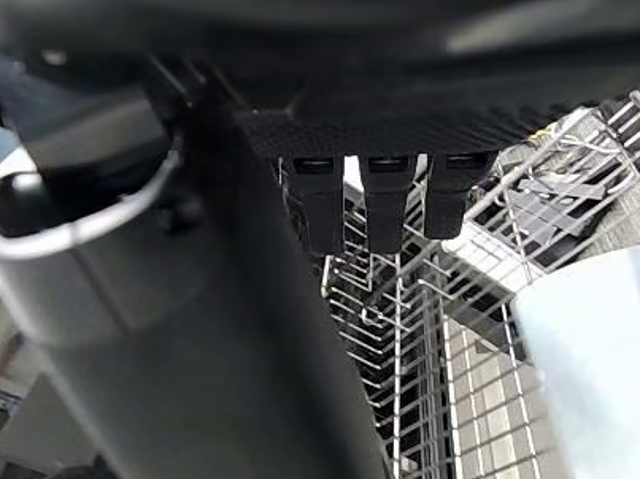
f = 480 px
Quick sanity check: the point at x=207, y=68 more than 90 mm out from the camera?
no
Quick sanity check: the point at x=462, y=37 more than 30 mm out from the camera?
yes
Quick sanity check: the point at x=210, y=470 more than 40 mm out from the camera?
yes
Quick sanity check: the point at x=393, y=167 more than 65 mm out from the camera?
yes
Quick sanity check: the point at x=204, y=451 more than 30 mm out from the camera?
yes
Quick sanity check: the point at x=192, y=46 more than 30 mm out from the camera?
yes
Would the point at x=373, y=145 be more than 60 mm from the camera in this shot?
yes
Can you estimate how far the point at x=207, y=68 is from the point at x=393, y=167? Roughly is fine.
81 mm
